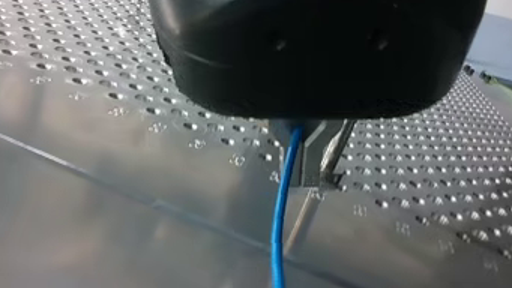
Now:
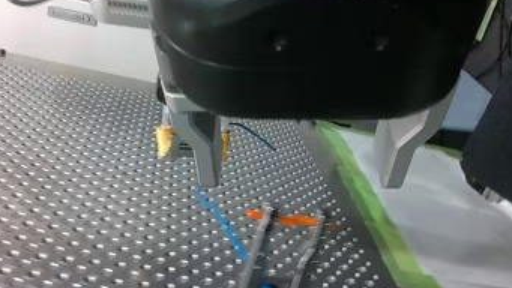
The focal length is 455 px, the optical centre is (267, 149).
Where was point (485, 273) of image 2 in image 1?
out of view
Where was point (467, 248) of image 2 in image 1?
out of view
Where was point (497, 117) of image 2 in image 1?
out of view
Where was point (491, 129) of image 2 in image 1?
out of view
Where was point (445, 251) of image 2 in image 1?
out of view
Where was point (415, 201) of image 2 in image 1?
out of view
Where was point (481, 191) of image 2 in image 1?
out of view
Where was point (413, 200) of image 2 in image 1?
out of view
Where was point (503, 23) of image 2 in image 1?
out of view
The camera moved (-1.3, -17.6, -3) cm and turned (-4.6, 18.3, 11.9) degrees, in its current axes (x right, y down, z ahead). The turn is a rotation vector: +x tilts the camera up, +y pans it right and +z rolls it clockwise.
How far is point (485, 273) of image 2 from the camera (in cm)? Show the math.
Match in image 1: out of view, so can't triangulate
Depth by eye ≈ 52.3 cm
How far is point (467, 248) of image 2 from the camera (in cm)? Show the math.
Match in image 1: out of view, so can't triangulate
Depth by eye ≈ 57.7 cm
